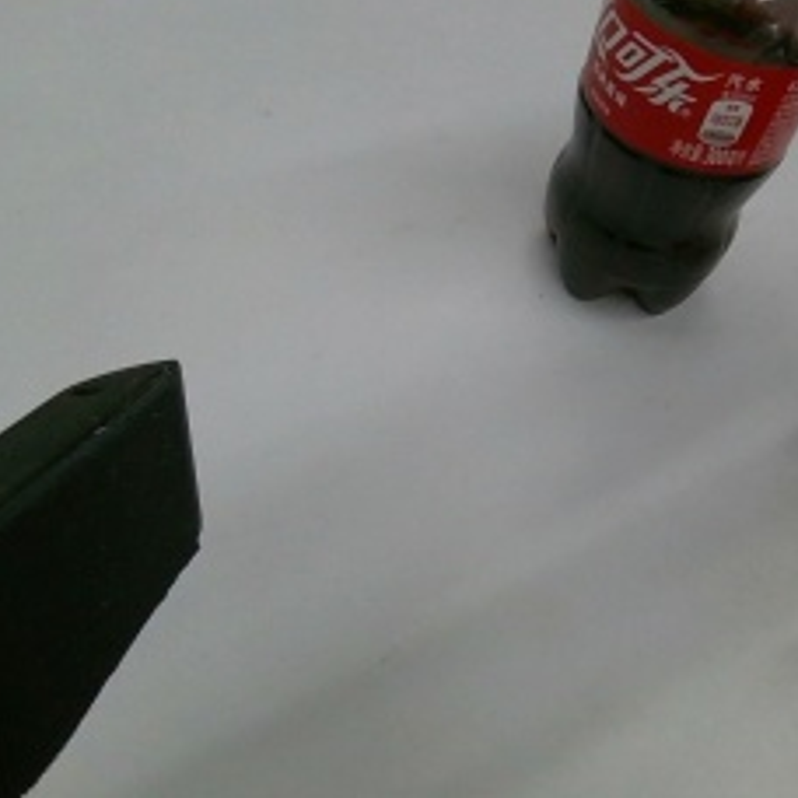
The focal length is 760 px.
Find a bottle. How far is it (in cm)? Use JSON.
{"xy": [726, 33], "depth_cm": 17.3}
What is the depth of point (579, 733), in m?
0.18
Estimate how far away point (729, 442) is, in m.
0.23
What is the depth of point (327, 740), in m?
0.17
